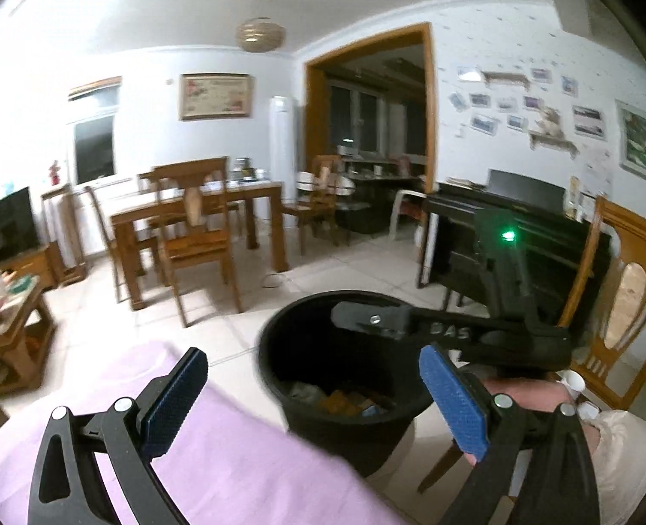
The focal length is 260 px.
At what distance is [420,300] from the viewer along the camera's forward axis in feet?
6.00

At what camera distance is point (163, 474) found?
0.469 ft

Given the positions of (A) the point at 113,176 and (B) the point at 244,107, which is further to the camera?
(B) the point at 244,107

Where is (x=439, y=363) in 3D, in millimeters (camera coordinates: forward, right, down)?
(92, 46, 39)

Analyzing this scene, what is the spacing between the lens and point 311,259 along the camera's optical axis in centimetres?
250.1

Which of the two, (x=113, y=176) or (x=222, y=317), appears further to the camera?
(x=113, y=176)

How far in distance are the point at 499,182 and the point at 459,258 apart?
0.63 meters

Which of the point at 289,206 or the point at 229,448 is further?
the point at 289,206

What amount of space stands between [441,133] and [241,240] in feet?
7.77

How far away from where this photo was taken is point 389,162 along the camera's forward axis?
13.164 ft

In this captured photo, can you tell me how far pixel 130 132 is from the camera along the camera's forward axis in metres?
2.29

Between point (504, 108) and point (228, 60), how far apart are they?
129.33 inches

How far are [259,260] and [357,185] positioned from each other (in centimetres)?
144.0

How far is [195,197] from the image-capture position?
128.7cm

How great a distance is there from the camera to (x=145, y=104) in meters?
2.27

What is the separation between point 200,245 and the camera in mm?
1471

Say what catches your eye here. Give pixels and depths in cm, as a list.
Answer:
- lilac-covered table [234, 460]: 17.4 cm

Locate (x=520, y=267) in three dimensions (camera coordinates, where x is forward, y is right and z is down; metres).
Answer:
(0.144, 0.136, 0.002)
